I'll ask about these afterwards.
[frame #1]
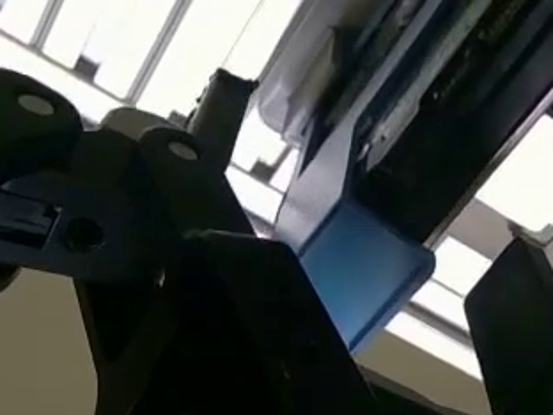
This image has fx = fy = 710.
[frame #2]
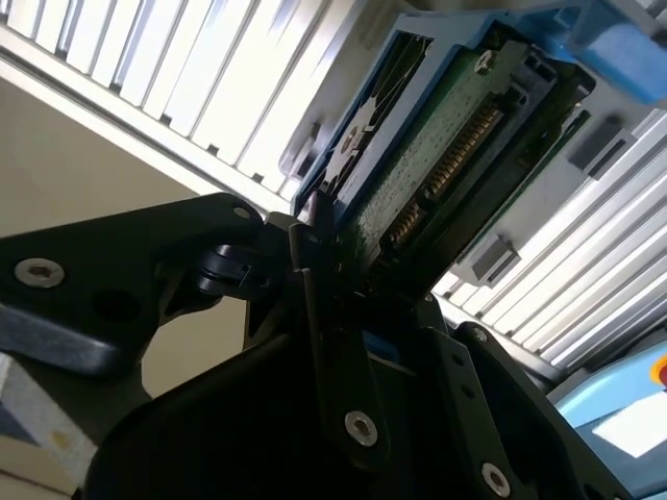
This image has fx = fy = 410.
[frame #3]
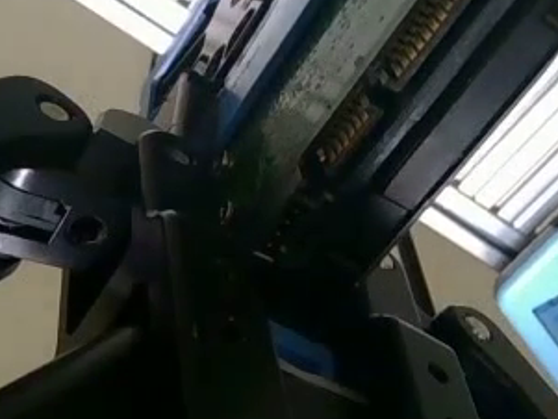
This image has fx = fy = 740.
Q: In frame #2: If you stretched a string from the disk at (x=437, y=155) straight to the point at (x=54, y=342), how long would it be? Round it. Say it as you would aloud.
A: Nine centimetres
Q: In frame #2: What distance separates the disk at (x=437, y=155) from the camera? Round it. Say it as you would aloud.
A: Eleven centimetres
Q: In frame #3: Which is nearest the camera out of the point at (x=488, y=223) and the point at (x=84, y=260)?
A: The point at (x=84, y=260)
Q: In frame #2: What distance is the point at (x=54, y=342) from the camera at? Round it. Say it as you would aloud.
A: Six centimetres
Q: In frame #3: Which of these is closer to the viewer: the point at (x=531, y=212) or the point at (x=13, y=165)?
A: The point at (x=13, y=165)
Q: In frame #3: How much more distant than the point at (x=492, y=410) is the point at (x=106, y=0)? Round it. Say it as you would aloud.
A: Thirty-seven centimetres
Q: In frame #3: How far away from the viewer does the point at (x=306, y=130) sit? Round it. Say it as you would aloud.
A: Twelve centimetres
